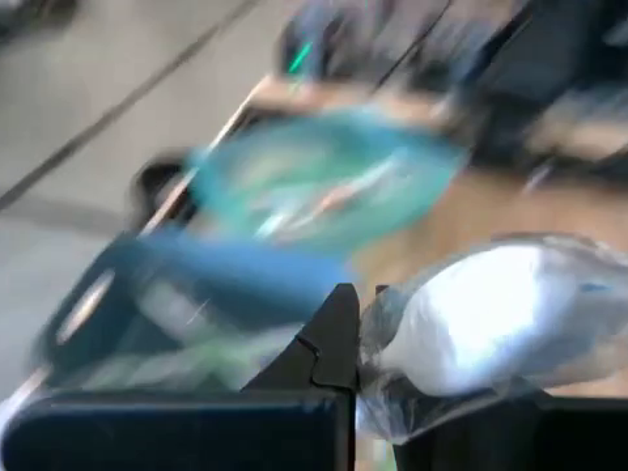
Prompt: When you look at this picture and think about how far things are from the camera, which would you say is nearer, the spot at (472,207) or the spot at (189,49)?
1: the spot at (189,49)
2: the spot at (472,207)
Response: 2: the spot at (472,207)

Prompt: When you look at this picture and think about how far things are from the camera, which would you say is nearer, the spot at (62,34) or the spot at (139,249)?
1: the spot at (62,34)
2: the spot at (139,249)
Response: 2: the spot at (139,249)

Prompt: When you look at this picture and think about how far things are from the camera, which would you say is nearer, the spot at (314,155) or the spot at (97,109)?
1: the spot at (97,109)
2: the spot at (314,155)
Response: 2: the spot at (314,155)

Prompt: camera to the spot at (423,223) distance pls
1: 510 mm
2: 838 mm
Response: 1: 510 mm

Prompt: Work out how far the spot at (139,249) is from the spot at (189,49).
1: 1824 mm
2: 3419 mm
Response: 2: 3419 mm

